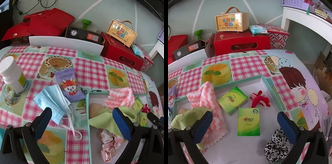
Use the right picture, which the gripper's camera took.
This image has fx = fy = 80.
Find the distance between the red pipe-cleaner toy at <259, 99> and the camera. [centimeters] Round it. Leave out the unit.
18
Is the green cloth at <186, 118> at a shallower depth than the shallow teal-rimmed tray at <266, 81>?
Yes.
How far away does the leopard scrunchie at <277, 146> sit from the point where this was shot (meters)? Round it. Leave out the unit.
0.11
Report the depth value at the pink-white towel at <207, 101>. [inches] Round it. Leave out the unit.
6
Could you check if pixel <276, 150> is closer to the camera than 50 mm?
No.
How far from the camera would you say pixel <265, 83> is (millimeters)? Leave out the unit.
213
